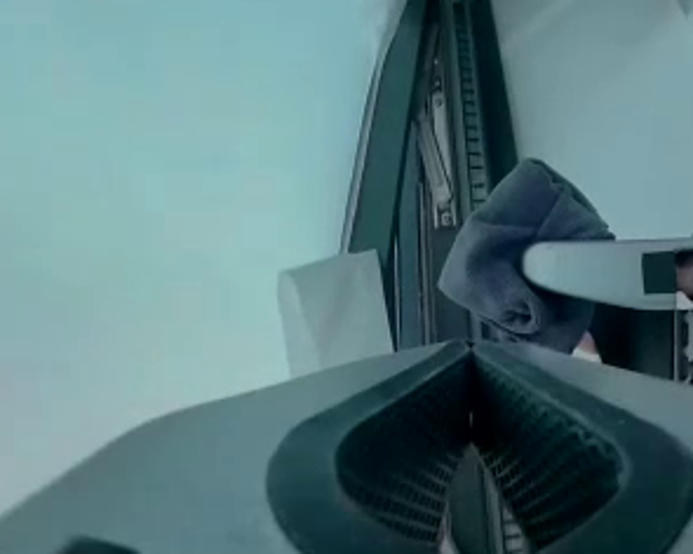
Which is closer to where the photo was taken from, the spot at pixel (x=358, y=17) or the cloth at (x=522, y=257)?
The cloth at (x=522, y=257) is closest.

